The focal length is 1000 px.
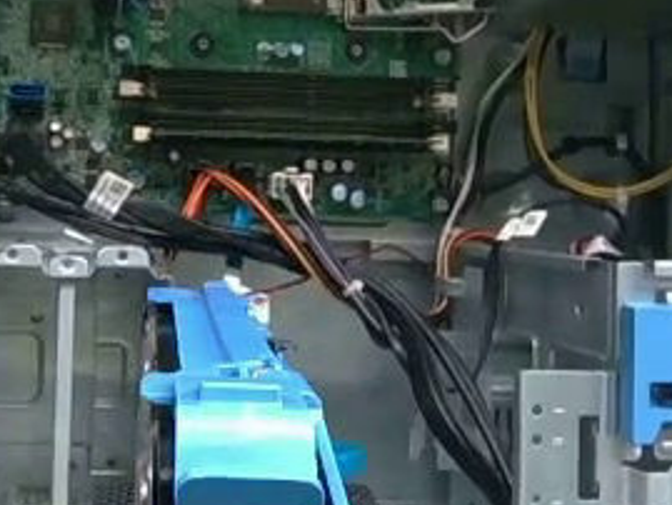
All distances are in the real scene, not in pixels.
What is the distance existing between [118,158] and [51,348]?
9.7cm

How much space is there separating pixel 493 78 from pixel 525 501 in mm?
226

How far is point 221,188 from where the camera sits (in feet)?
1.429

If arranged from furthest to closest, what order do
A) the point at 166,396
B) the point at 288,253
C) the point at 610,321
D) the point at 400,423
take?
the point at 400,423 > the point at 288,253 > the point at 610,321 > the point at 166,396

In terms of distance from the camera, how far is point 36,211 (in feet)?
1.298

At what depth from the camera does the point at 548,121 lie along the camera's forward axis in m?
0.518

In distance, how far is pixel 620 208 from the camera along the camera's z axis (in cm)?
47.0

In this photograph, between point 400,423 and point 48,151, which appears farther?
point 400,423

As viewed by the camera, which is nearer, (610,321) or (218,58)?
(610,321)

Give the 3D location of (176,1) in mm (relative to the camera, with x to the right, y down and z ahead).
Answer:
(-75, -118, 456)

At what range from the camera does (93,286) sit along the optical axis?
0.462m

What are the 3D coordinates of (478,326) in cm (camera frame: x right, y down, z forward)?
(6.1, 3.1, 45.9)

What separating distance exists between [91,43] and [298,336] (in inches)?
6.79

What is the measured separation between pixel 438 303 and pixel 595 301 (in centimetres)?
11.2

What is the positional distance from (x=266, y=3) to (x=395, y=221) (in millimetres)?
122

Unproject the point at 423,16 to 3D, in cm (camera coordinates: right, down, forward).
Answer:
(4.1, -11.3, 47.8)

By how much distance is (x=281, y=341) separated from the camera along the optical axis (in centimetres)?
49.0

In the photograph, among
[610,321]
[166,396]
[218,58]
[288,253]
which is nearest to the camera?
[166,396]

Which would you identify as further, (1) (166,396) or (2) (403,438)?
(2) (403,438)

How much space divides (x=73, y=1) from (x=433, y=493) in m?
0.292

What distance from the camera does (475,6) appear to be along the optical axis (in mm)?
469

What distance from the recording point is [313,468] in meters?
0.119

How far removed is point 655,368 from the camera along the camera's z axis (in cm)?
35.5
